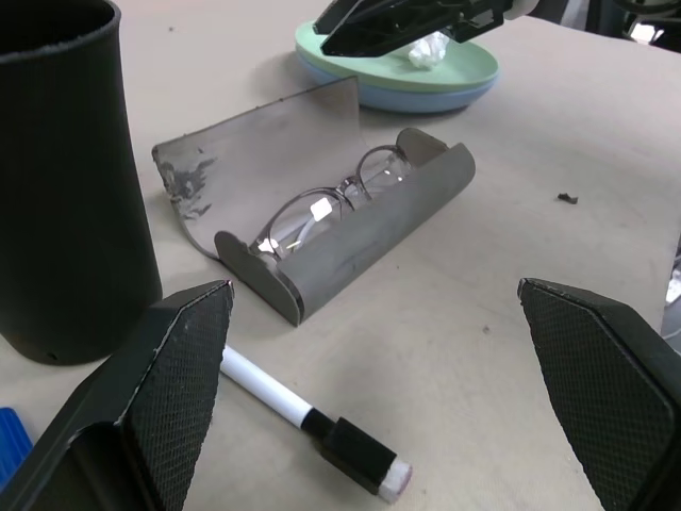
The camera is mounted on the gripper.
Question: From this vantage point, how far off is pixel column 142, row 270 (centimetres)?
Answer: 16.2

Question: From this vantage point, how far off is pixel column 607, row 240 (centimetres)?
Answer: 25.6

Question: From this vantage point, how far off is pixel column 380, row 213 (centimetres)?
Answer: 21.6

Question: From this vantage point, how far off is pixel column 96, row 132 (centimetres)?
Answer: 11.9

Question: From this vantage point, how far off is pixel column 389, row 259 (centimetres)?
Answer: 22.9

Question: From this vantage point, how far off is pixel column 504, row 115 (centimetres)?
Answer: 37.0

